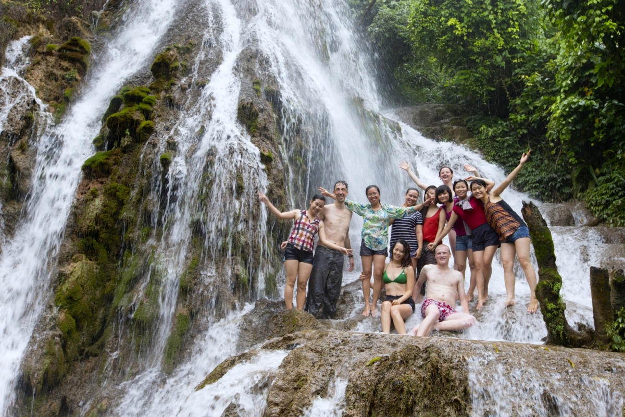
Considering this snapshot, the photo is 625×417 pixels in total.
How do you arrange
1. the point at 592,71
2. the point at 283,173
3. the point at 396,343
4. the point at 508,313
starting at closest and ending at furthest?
the point at 396,343 → the point at 508,313 → the point at 283,173 → the point at 592,71

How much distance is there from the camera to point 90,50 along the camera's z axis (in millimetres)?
11414

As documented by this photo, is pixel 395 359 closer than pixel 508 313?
Yes

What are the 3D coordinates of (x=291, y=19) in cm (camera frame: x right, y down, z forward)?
(-58, -536, 1373)

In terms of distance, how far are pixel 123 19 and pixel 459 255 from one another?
11452 mm

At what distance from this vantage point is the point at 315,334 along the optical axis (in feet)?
15.2

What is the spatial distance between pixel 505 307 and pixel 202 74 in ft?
24.9

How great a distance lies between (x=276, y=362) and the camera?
14.6ft

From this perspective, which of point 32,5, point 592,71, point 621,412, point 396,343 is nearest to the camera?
point 621,412

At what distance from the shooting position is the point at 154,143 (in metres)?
8.16

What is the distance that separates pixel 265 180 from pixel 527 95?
9.73m

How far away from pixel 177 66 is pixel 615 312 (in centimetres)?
904

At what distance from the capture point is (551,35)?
15547mm

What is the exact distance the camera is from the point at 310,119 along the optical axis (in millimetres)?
9969

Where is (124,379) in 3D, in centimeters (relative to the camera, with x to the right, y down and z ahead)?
(-234, 213, 601)

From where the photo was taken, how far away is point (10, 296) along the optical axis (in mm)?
7004

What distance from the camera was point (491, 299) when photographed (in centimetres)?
600

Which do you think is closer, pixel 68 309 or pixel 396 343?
pixel 396 343

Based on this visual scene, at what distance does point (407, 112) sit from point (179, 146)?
10.6 meters

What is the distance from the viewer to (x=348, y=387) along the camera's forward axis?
11.9 ft

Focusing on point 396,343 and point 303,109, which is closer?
point 396,343

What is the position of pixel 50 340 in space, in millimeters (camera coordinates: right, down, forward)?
(-3359, 1688, 6203)

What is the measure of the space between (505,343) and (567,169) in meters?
10.1
